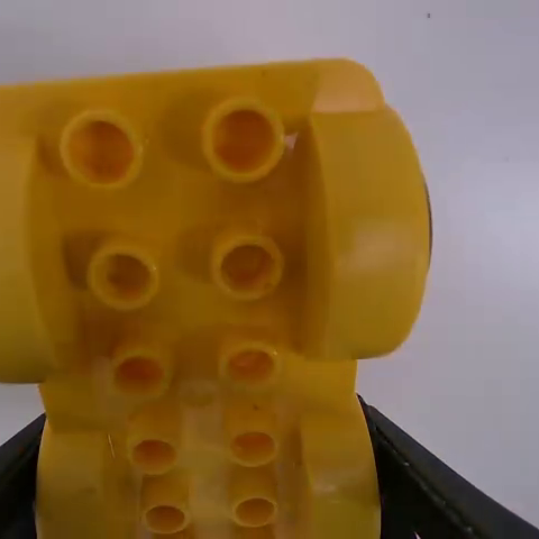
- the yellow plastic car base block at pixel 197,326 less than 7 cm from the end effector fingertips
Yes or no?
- yes
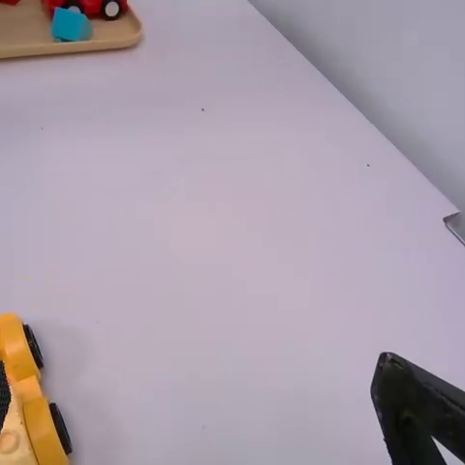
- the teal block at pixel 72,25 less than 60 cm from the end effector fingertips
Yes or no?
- yes
